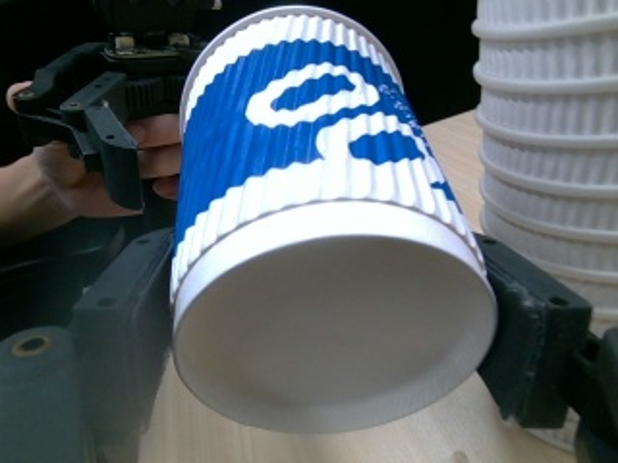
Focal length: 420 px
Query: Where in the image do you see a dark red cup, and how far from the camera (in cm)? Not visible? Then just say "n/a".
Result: n/a
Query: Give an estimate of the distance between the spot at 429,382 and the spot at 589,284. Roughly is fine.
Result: about 9 cm
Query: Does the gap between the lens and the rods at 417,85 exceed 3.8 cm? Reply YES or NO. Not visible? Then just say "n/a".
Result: n/a
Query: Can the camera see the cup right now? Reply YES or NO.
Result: YES
